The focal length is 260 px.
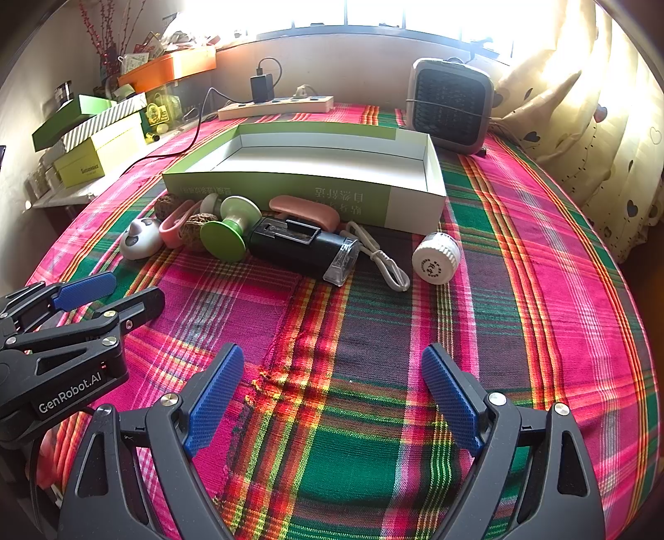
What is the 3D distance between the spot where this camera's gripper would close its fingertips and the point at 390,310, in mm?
38

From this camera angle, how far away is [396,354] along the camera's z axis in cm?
12.0

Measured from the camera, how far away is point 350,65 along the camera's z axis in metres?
0.459

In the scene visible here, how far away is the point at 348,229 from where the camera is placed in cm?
16.5

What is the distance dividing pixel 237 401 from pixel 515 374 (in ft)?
0.475

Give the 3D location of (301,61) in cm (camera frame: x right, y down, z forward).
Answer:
(-7.1, -55.3, 47.3)

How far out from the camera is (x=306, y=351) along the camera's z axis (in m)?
0.122

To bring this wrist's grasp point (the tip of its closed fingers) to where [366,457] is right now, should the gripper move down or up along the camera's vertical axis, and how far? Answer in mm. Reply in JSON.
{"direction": "down", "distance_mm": 38}

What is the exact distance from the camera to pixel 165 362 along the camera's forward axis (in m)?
0.114

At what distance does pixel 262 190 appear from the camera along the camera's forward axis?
0.589 feet

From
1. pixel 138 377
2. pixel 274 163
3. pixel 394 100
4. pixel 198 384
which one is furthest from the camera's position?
pixel 394 100

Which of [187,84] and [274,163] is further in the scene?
[187,84]

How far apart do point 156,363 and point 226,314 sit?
0.052 m

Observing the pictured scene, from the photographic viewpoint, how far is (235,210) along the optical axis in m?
0.160

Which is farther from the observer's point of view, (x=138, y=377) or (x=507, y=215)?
(x=507, y=215)

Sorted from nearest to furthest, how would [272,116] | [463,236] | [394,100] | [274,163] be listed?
[463,236], [274,163], [272,116], [394,100]

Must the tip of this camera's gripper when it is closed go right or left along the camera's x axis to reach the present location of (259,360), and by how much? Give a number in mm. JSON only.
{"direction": "left", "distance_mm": 35}

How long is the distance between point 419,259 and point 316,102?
441 millimetres

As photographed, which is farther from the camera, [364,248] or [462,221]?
[462,221]

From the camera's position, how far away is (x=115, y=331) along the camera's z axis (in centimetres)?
8.5

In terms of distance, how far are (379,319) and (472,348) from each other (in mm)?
54

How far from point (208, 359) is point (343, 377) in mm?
69

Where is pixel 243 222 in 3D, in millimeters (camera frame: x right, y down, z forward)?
(-57, -37, 159)

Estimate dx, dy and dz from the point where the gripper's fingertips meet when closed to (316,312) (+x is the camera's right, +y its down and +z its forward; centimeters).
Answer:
(-0.8, -1.9, 0.7)

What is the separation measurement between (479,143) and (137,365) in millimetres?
421

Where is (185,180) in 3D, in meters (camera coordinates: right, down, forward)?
(-0.126, -0.086, 0.185)

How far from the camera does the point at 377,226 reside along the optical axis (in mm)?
179
